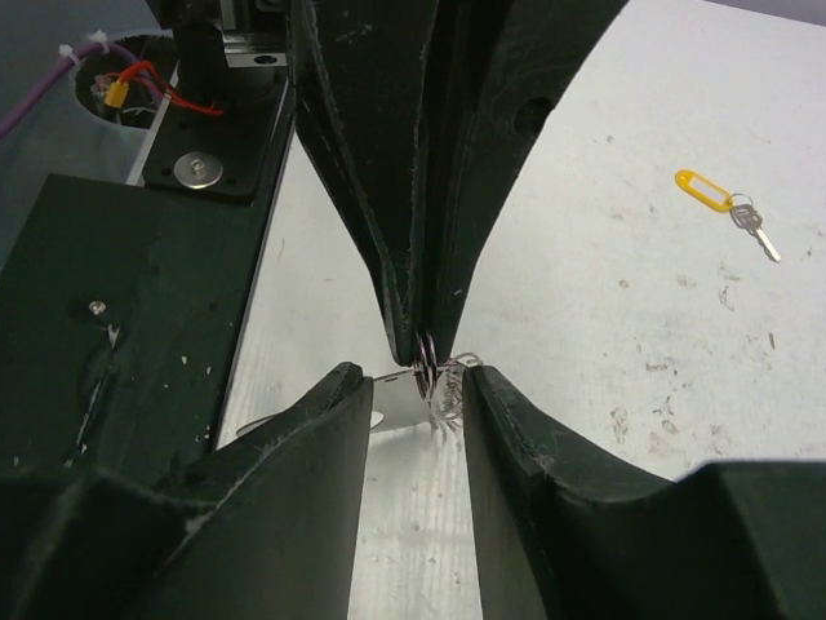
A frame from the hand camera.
[request] how much further does the gripper need to advance to be level with the silver key seen at x=746, y=218
Answer in centimetres. Roughly is fine. Tell me briefly.
[reply] The silver key seen at x=746, y=218 is 25 centimeters ahead.
[request] I need the approach-axis distance from the fingertips to the yellow-tagged key seen at x=693, y=184. Answer in centimetres. Roughly is fine. Tell me briefly.
[reply] Estimated 28 centimeters.
[request] How far must the arm move sideways so the gripper is aligned with the silver key seen at x=746, y=218? Answer in centimetres. Roughly is fine. Tell me briefly.
[reply] My estimate is 25 centimeters to the right.
[request] How far is the yellow-tagged key seen at x=693, y=184 displaced sideways from the gripper fingers? Answer in centimetres. Roughly is fine. Tell me briefly.
[reply] It's 22 centimeters to the right.
